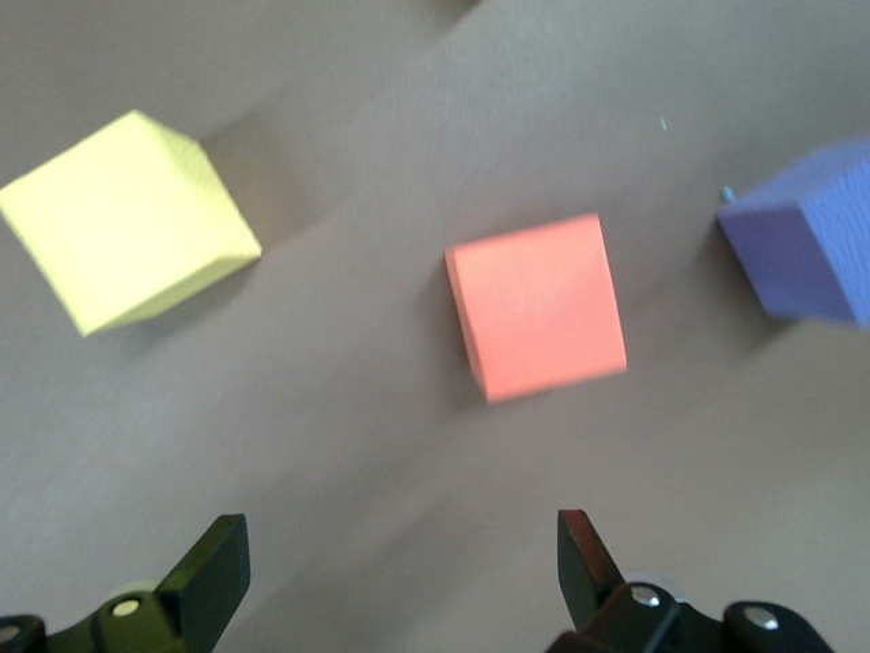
From the gripper's fingertips, which is farther away: the yellow block located at <128, 221> or the orange block located at <533, 289>?
(a) the orange block
(b) the yellow block
b

If the robot moves its gripper to the right, does the gripper move away from the purple block located at <798, 231>?
(a) No
(b) Yes
a

